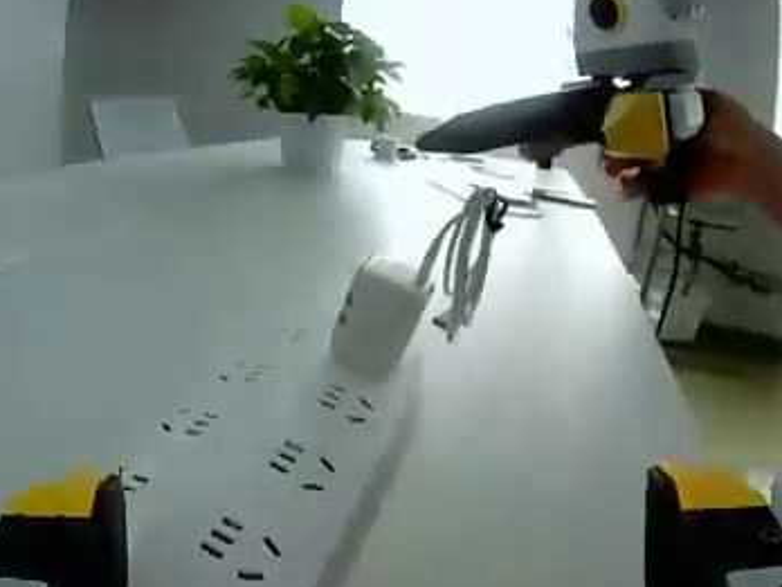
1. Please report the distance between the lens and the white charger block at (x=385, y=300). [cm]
22.2
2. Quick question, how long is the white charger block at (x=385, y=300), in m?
0.059
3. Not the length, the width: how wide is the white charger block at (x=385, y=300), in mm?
37
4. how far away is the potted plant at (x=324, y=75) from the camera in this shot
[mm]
890
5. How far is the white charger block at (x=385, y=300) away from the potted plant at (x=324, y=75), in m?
0.777
